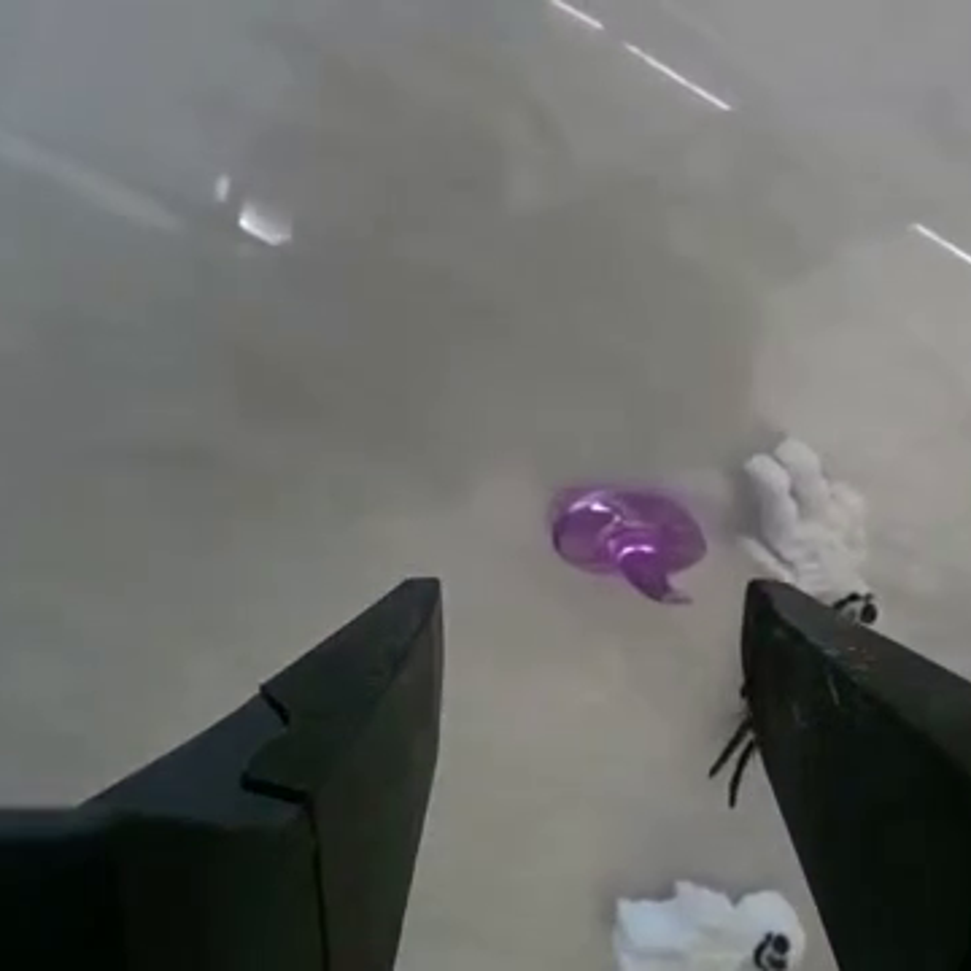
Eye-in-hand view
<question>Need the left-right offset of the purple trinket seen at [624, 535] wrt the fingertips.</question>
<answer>Right 0.4 cm.</answer>
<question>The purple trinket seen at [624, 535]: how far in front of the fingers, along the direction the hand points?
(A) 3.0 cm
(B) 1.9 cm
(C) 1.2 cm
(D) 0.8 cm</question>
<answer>(A)</answer>
